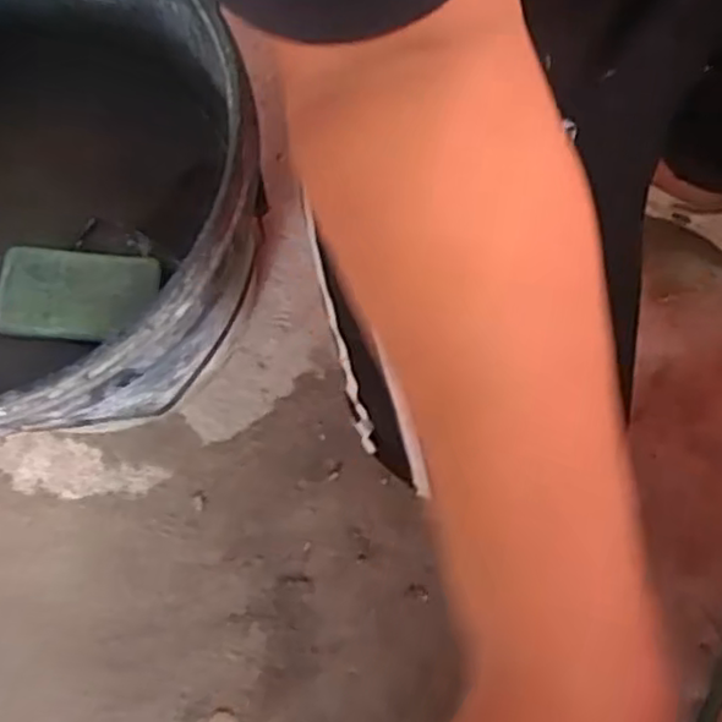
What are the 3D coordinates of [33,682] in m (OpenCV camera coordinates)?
(-0.262, 0.254, 0.657)

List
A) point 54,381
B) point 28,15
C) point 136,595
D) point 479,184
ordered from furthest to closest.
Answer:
point 136,595 → point 28,15 → point 54,381 → point 479,184

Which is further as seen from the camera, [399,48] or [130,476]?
[130,476]

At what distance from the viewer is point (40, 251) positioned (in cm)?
53.7

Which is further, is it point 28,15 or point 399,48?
point 28,15

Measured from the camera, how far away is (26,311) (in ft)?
1.738

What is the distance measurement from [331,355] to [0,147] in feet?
1.037

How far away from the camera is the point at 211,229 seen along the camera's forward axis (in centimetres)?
39.7

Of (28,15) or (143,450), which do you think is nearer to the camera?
(28,15)

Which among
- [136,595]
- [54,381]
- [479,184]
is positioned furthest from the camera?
[136,595]

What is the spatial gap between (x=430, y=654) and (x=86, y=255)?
426 millimetres

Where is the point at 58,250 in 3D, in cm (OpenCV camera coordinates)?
(-20.6, -7.6, 53.7)

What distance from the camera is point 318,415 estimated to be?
2.287 ft

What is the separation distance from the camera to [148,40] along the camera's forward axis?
1.747ft

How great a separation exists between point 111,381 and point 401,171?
21.9 cm

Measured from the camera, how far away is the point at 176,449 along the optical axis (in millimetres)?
689

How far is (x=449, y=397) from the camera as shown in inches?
9.15

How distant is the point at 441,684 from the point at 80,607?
11.91 inches

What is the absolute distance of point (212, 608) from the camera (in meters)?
0.673

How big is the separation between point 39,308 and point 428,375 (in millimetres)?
377

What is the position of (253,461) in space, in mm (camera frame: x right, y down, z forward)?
(-92, 84, 692)

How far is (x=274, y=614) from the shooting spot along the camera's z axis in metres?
0.670

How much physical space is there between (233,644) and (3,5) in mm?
503
